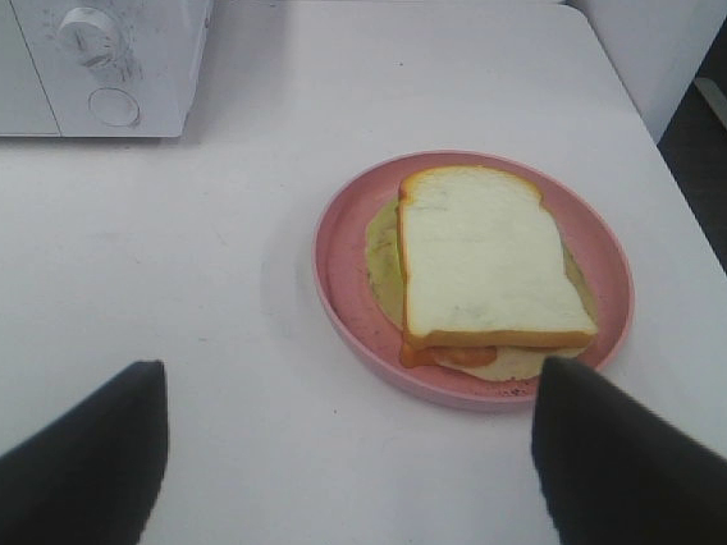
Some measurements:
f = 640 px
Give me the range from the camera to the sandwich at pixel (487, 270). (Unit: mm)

394 mm

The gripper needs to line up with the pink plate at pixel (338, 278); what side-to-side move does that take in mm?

3 mm left

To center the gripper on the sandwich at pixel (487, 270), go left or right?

right

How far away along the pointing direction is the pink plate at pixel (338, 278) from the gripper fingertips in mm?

300 mm

